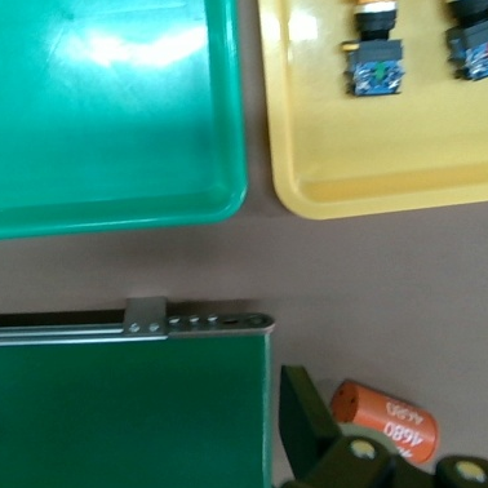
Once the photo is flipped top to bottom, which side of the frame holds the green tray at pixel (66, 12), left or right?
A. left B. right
A. left
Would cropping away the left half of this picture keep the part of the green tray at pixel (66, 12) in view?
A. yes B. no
B. no
